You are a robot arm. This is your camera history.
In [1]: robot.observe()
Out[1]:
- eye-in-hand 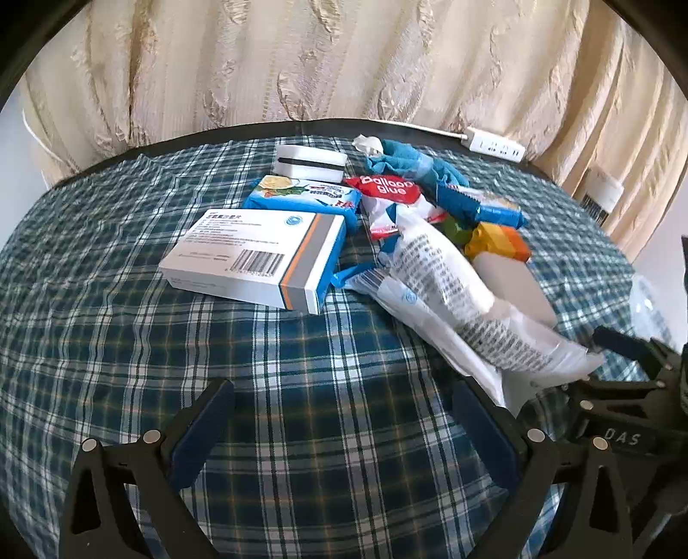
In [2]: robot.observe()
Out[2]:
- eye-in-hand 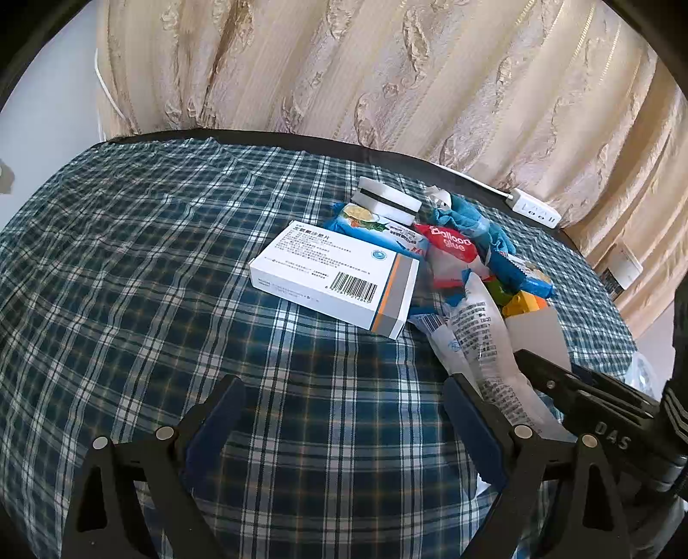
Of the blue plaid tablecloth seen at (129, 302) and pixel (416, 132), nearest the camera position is the blue plaid tablecloth seen at (129, 302).
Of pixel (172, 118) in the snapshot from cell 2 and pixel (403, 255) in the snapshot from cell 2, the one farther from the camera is pixel (172, 118) in the snapshot from cell 2.
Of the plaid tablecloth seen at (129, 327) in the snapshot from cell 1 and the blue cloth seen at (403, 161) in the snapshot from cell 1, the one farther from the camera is the blue cloth.
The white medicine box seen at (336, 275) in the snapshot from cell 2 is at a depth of 163 mm.
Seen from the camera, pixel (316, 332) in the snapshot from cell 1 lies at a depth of 135 mm.
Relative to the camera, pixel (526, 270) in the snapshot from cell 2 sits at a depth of 216 mm.
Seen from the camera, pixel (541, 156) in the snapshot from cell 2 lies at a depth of 381 mm.
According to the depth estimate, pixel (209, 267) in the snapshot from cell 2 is 170 mm from the camera.
